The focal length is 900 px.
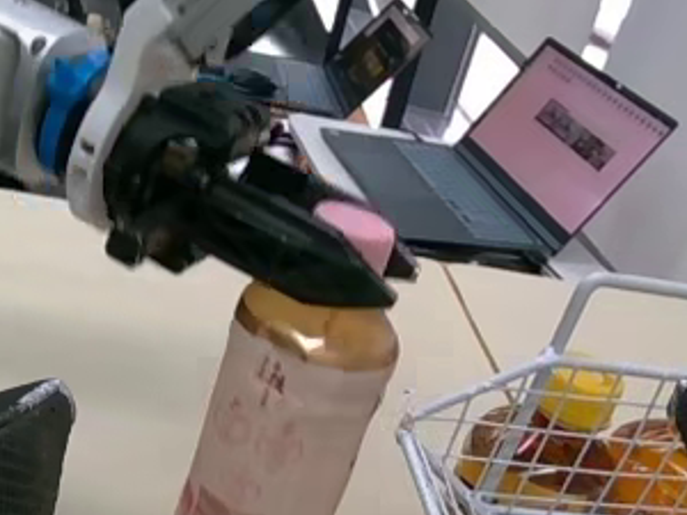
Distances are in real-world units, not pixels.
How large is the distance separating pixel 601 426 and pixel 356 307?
103 millimetres

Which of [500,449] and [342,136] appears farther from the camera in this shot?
[342,136]

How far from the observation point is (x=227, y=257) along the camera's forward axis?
1.014 feet

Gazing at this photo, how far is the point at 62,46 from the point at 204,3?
5.8 centimetres

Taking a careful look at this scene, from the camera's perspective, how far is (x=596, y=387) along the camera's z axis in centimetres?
32.6

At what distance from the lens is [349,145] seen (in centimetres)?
128.0

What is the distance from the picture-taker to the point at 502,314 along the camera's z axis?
27.19 inches

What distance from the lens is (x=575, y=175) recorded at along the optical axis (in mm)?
1172

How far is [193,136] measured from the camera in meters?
0.30

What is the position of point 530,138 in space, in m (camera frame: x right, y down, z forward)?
(0.256, -0.161, 1.266)

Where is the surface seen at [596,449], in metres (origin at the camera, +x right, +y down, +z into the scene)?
(0.093, 0.071, 0.328)

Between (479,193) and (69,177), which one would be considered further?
(479,193)

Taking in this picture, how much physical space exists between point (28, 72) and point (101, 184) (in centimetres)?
4.6

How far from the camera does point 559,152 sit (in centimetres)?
121.2

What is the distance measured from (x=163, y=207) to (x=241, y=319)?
0.05 meters

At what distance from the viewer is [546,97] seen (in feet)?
4.23

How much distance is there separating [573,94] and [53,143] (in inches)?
41.16

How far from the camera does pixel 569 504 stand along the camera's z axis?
1.052 ft

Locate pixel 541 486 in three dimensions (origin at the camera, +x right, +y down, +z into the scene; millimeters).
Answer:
(72, 85, 326)

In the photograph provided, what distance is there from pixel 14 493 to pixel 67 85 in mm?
253
